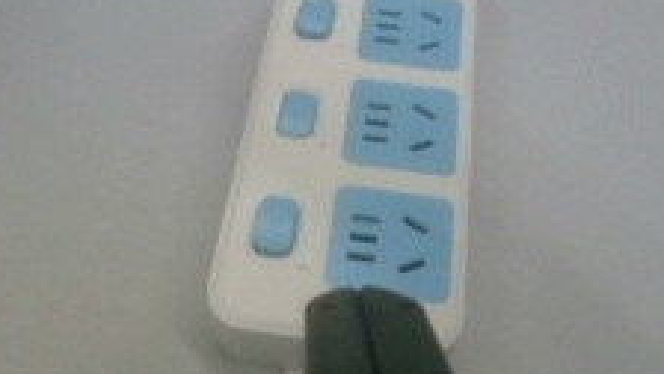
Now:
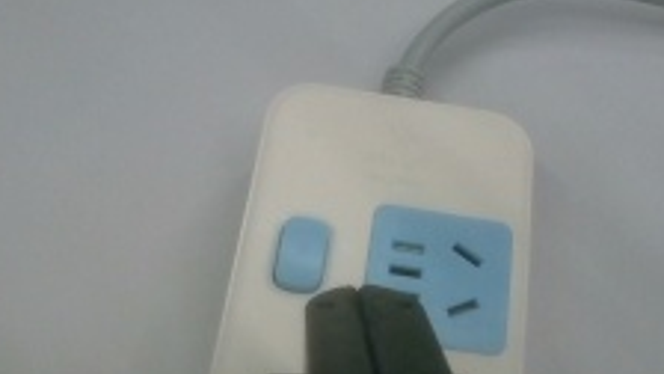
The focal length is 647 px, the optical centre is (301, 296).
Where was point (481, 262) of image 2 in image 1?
[442, 21]
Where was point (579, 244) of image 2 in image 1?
[520, 47]
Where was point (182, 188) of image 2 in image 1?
[224, 15]
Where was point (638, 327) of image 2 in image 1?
[566, 97]
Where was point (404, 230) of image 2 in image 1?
[387, 3]
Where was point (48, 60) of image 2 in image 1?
out of view
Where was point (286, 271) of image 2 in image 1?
[304, 26]
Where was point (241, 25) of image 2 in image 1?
out of view
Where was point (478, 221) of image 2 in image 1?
out of view
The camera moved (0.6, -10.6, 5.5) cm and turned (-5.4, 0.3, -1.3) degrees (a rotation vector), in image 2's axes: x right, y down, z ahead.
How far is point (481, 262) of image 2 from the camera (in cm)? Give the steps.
Same point in image 1: (442, 21)
Lens distortion: small
Corrected for the turn = (442, 21) rotated by (5.4, -0.3, 1.3) degrees = (452, -50)
Disparity in y = -50 − 262 = -312 px
Pixels from centre = -50 − 296 = -346 px
Depth = (focal length × move down − pixels from centre × move ahead) ÷ disparity = (647 × (-10.6) − (-346) × 5.5) ÷ (-312) = (-6858.2 − (-1903)) ÷ (-312) = -4955.2 ÷ (-312) = 15.9 cm
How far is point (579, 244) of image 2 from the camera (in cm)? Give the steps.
Same point in image 1: (520, 47)
Lens distortion: small
Corrected for the turn = (520, 47) rotated by (5.4, -0.3, 1.3) degrees = (532, -20)
Disparity in y = -20 − 244 = -264 px
Pixels from centre = -20 − 296 = -316 px
Depth = (focal length × move down − pixels from centre × move ahead) ÷ disparity = (647 × (-10.6) − (-316) × 5.5) ÷ (-264) = (-6858.2 − (-1738)) ÷ (-264) = -5120.2 ÷ (-264) = 19.4 cm
